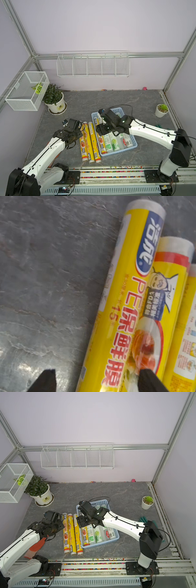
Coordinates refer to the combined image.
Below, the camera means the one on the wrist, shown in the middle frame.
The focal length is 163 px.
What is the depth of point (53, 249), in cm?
16.3
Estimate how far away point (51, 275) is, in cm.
16.3
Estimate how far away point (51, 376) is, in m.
0.09
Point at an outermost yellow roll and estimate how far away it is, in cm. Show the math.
Pixel: (123, 306)
Endpoints: (97, 313), (137, 324)
Apparent span = √((137 − 97)² + (324 − 313)²) = 41 px
Actual span ≈ 3.7 cm
Distance = focal length × actual span ÷ apparent span = 163 × 3.7 ÷ 41 = 14.7 cm
